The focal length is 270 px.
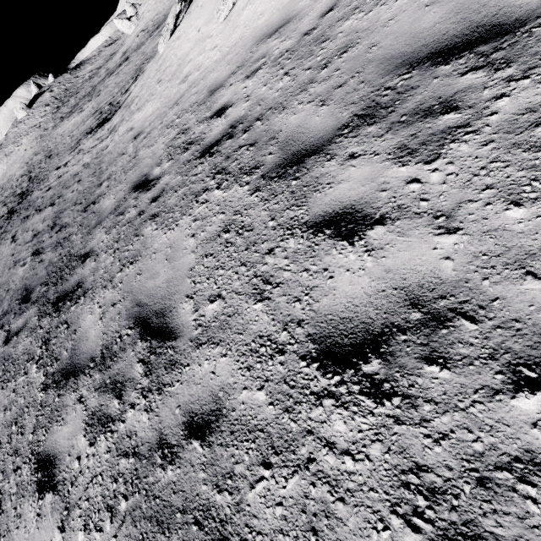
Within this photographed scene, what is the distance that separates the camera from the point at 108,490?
2.39 meters

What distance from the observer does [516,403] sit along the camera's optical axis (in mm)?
1277

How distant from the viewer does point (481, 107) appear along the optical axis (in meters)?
2.04

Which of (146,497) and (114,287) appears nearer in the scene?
(146,497)

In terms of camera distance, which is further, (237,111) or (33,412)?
(237,111)

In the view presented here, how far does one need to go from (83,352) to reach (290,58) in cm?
539

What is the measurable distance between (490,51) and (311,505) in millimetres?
3558

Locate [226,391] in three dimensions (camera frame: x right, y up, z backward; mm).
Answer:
(-353, -984, -2195)

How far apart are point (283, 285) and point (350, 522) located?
5.07 ft

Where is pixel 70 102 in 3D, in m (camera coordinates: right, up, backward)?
(-31.83, 26.71, -43.06)

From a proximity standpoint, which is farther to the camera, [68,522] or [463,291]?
[68,522]

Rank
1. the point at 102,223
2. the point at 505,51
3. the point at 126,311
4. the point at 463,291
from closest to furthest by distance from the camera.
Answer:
1. the point at 463,291
2. the point at 505,51
3. the point at 126,311
4. the point at 102,223

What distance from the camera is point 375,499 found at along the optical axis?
1.40m

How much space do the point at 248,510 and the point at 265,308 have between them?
1.36 meters

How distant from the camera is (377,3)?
3449 millimetres

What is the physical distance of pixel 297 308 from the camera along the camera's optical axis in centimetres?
216

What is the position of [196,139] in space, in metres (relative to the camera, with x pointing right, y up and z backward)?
(-1.42, 2.51, -5.20)

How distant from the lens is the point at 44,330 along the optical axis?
4.94m

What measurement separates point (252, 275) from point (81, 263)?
16.4 ft

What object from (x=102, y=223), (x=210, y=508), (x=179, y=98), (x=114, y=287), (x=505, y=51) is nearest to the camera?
(x=210, y=508)

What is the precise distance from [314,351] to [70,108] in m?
52.9

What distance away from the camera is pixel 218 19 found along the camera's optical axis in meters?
7.16

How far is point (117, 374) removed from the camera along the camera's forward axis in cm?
311
